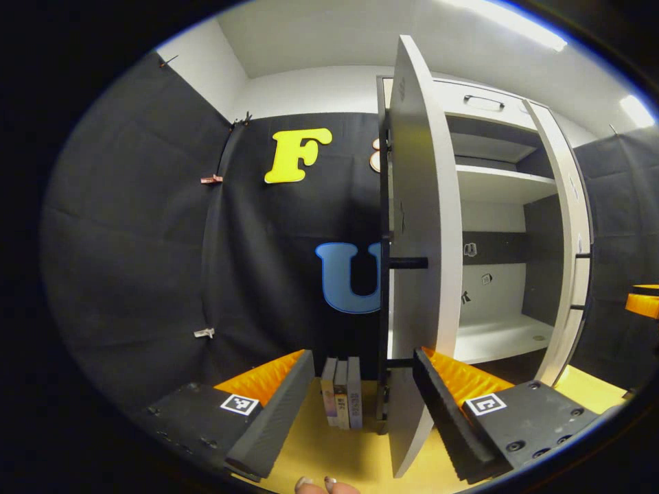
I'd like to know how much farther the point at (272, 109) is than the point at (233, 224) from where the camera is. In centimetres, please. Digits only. 17.8
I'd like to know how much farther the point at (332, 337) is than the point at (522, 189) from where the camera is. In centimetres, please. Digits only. 48.9
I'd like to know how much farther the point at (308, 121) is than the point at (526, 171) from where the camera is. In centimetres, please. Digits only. 46.1
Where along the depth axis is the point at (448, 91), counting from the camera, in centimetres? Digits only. 36.0
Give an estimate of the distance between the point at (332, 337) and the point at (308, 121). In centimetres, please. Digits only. 116.9
